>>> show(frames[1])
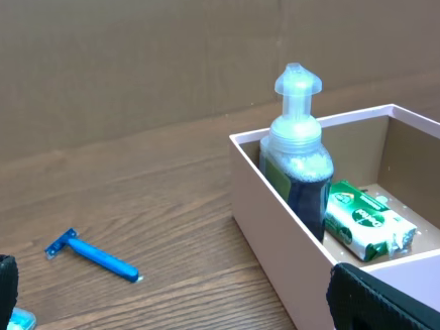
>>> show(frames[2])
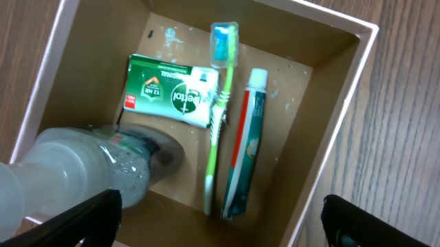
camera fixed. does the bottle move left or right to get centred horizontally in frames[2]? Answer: right
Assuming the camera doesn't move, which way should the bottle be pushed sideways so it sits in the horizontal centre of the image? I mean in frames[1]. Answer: left
